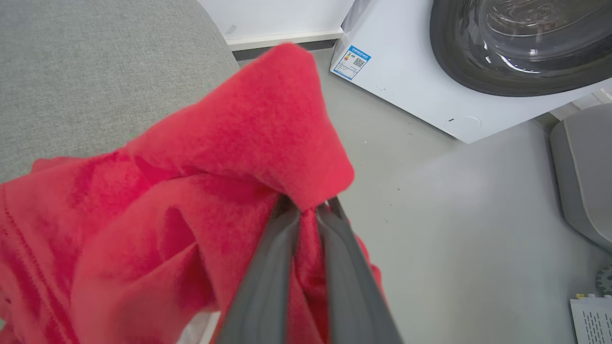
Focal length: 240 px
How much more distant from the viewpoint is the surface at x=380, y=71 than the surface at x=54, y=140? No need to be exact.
roughly 453 mm

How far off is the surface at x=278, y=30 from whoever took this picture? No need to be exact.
roughly 637 mm

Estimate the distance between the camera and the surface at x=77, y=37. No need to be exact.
roughly 180 mm

